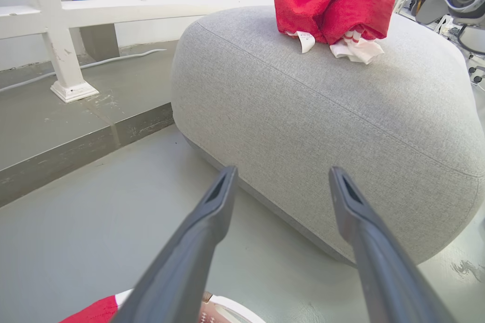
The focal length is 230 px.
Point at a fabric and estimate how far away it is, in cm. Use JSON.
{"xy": [288, 112], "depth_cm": 31.9}
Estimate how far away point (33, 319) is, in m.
0.294
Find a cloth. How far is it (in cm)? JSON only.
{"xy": [330, 19], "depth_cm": 32.5}
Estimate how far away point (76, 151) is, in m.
0.446
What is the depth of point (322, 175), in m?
0.328
